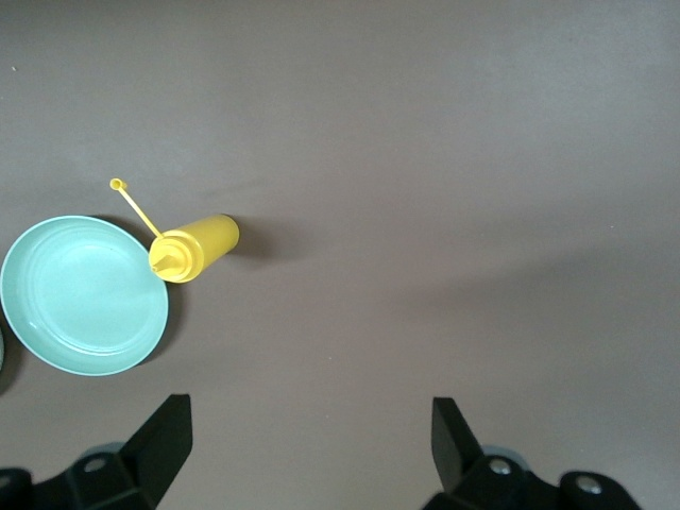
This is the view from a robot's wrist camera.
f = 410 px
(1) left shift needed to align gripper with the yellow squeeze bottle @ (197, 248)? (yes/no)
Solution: yes
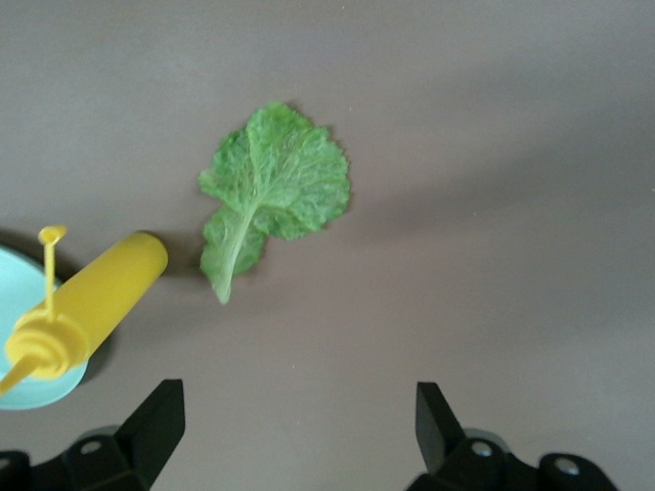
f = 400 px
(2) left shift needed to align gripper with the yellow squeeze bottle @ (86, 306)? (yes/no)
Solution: yes
